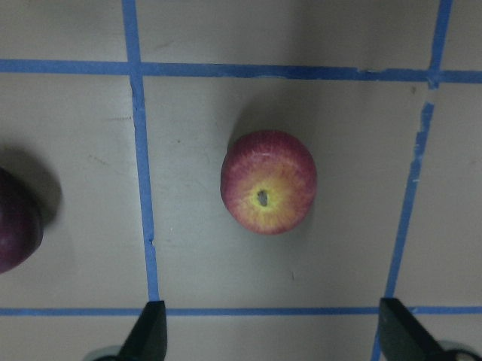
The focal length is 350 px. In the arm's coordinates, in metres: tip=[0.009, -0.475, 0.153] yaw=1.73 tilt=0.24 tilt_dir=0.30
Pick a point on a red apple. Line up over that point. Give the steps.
Red apple: pixel (268, 172)
Where the gripper would land: (256, 215)
Offset right in the picture ~ 0.009 m
Offset up in the picture ~ 0.032 m
Picture right, in the arm's axes = (cos(yaw), sin(yaw)) = (cos(1.73), sin(1.73)) = (-0.159, 0.987)
Picture up, in the arm's axes = (-sin(yaw), cos(yaw)) = (-0.987, -0.159)
Move = offset right * picture right + offset up * picture up = 0.009 * (-0.159, 0.987) + 0.032 * (-0.987, -0.159) = (-0.033, 0.004) m
New position = tip + move = (0.009, -0.475) + (-0.033, 0.004) = (-0.024, -0.471) m
Length of the move = sqrt((-0.033)**2 + 0.004**2) = 0.033 m
Lined up before the move (within 0.02 m)? 0.033 >= 0.02, so no
